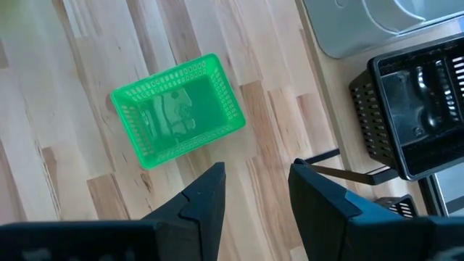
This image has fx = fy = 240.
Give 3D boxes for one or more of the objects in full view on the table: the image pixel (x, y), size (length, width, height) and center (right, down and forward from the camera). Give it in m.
- green plastic basket: [175, 112], [0.155, 0.116, 0.052], [-0.075, -0.028, 0.353] m

